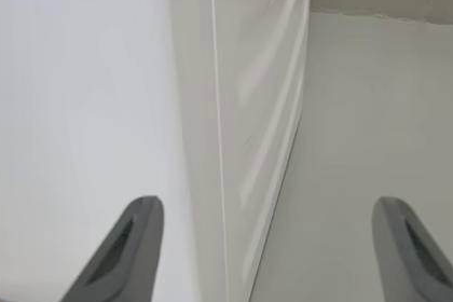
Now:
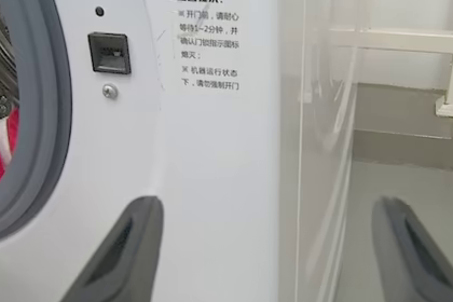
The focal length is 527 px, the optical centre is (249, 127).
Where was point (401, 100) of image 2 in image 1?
out of view
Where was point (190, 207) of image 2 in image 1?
out of view
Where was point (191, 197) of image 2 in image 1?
out of view
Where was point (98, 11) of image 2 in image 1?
out of view
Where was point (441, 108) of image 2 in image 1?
out of view
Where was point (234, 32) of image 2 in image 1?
out of view
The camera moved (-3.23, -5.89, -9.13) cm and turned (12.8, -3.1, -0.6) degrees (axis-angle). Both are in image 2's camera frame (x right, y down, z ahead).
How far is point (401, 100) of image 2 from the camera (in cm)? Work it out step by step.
Same point in image 1: out of view, so can't triangulate
Depth ≈ 114.6 cm
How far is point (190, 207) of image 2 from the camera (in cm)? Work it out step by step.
Same point in image 1: out of view, so can't triangulate
Depth ≈ 27.9 cm
